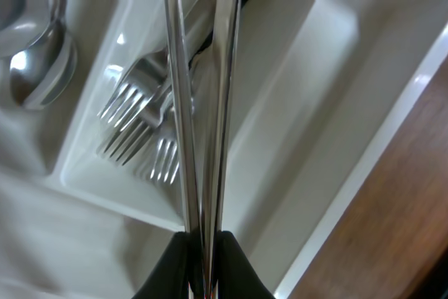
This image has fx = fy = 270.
physical length of the spoon at (x=41, y=65):
2.2 inches
the spoon at (x=41, y=65) z distance from camera:
7.2 inches
